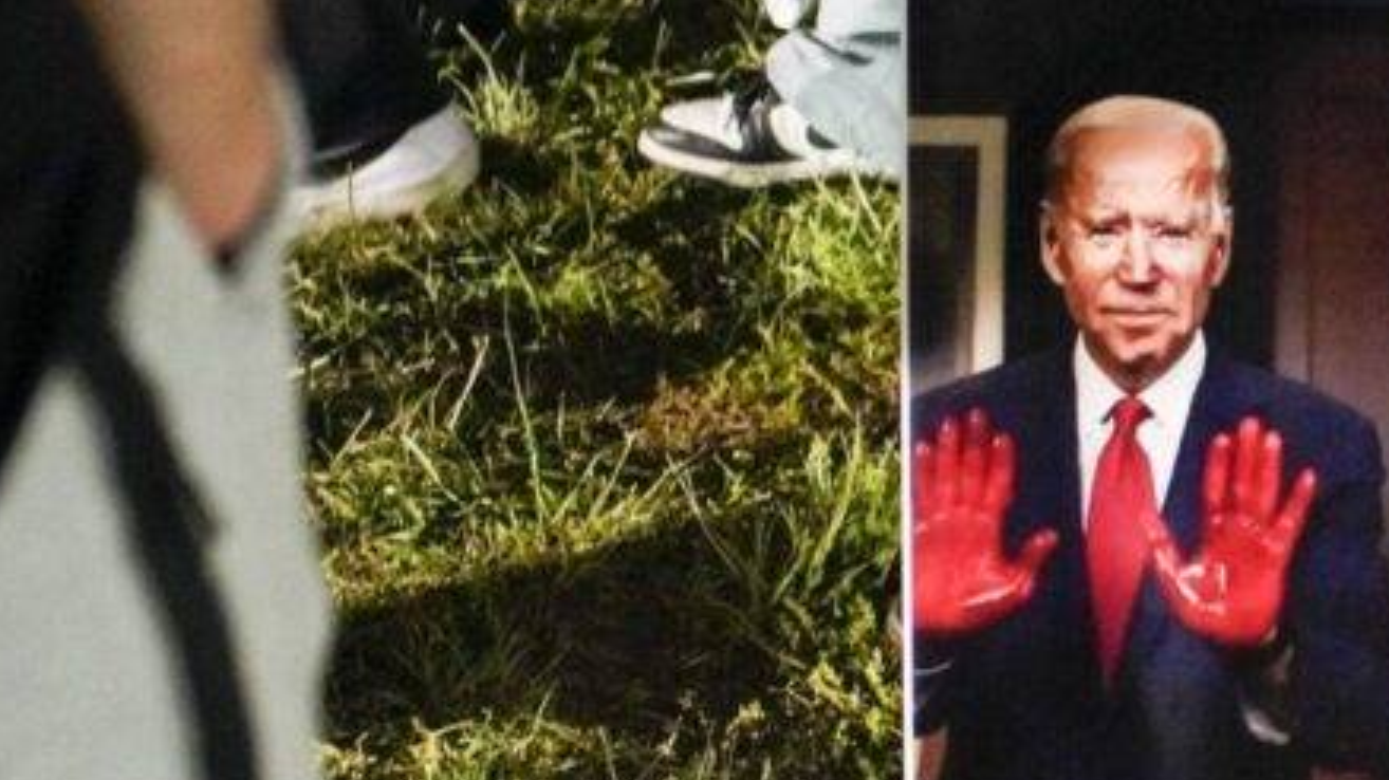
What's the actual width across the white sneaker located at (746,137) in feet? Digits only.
0.4
